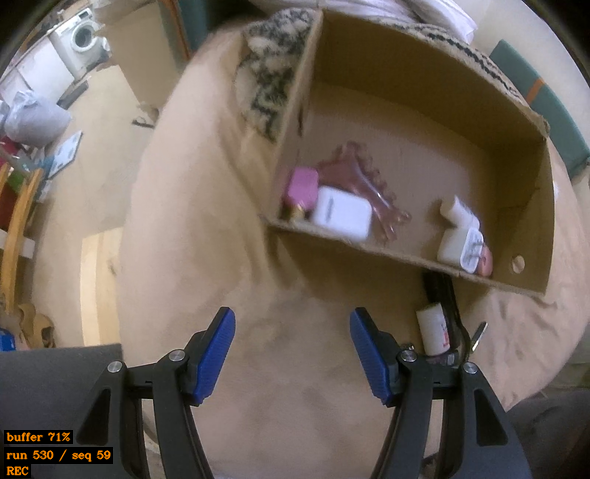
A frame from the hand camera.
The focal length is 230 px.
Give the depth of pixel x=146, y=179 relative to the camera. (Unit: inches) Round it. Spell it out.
eight inches
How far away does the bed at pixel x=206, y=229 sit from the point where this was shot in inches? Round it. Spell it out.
eight inches
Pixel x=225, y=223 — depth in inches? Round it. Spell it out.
eight inches
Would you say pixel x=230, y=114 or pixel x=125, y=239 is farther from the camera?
pixel x=230, y=114
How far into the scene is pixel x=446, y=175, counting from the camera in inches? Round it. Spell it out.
eight inches
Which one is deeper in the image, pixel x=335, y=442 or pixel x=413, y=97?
pixel x=413, y=97
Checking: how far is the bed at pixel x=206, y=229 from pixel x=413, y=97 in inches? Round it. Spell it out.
ten inches
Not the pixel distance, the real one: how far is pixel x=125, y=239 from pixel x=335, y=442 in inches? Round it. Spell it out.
eleven inches
